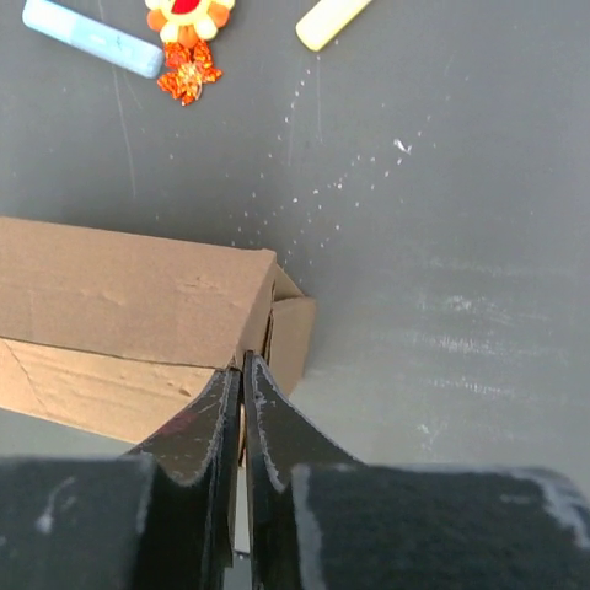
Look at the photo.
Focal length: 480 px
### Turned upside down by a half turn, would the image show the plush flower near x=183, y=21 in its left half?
No.

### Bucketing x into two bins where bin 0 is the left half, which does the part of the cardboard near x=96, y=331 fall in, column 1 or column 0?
Column 0.

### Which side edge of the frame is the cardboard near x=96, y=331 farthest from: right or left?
Right.

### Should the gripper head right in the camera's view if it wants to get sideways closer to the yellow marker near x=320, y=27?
Yes.

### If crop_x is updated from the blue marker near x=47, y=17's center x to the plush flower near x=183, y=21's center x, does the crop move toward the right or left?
Right.

